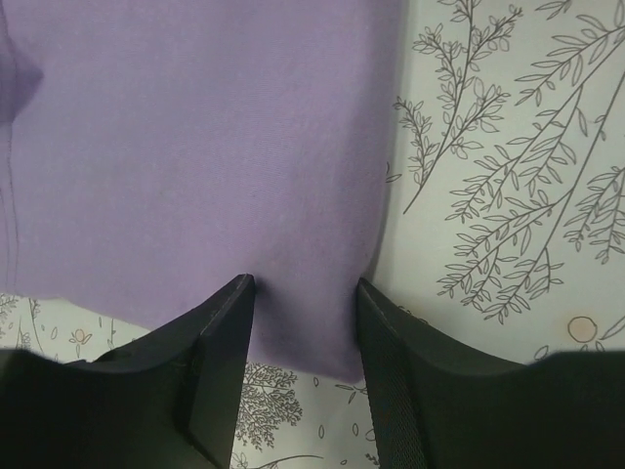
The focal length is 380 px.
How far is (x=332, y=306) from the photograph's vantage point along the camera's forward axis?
150mm

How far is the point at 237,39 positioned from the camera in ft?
0.54

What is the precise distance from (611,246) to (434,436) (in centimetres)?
10.0

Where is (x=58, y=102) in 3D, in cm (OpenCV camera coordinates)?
(-13.4, -7.4, 20.6)

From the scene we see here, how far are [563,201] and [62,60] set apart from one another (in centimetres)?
24.1

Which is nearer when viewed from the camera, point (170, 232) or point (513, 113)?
point (513, 113)

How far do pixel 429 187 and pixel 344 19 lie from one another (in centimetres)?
7.3

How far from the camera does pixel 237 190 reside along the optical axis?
0.17 meters

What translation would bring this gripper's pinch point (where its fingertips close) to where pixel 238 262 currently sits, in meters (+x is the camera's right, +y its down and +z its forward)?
(-0.027, -0.007, 0.018)

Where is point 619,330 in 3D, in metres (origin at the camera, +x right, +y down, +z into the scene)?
(0.099, 0.029, 0.119)

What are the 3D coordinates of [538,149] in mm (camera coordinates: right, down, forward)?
(77, -29, 126)

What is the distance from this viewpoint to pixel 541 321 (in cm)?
12.7

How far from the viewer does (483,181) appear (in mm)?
133

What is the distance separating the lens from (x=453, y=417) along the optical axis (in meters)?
0.05

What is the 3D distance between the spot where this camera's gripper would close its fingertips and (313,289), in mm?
6

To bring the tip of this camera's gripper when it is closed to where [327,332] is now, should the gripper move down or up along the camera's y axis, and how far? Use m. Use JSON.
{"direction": "down", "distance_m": 0.019}

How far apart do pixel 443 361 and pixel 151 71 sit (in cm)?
18.1

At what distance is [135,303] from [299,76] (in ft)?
0.45

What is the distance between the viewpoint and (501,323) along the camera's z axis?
13.2 centimetres

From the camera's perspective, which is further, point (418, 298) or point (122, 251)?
point (122, 251)

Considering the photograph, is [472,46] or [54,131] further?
[54,131]

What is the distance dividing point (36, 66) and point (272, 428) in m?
0.23

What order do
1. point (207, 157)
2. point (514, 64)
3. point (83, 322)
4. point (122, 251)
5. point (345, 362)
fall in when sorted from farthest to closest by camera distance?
point (83, 322), point (122, 251), point (207, 157), point (345, 362), point (514, 64)

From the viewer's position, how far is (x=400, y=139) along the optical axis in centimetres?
14.3

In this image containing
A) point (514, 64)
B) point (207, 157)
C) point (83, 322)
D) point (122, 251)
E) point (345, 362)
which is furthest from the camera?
point (83, 322)

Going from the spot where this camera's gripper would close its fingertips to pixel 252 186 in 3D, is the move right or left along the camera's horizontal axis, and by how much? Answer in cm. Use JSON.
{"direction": "left", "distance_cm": 2.1}

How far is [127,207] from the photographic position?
19.4 cm
